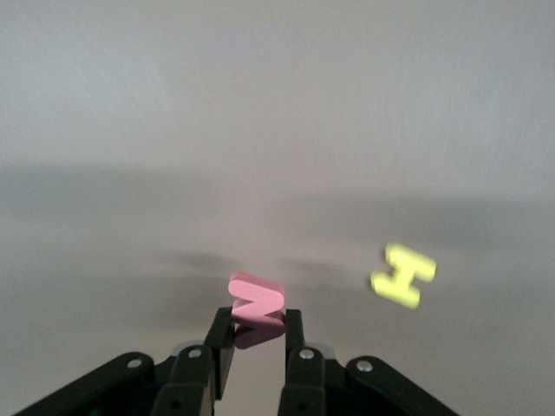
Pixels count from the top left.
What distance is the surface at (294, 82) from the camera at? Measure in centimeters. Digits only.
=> 19.5
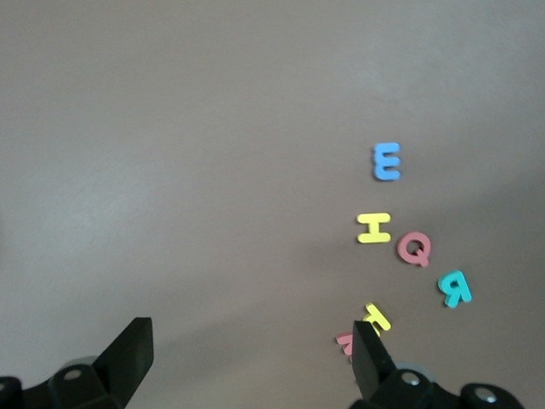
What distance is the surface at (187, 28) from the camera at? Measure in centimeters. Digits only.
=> 34.1
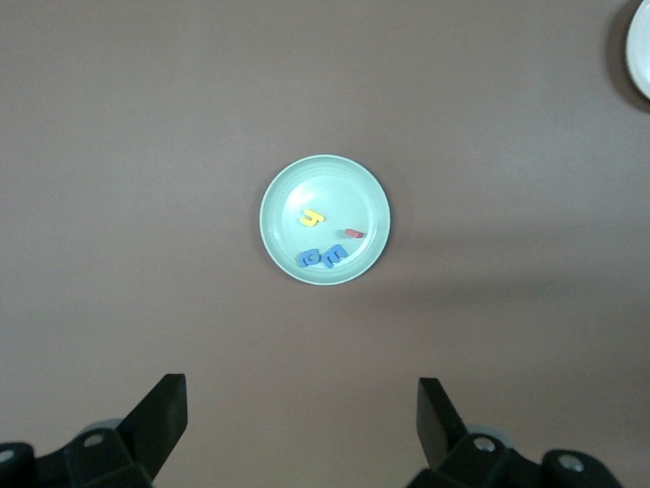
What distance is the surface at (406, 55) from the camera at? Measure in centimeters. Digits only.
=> 59.8
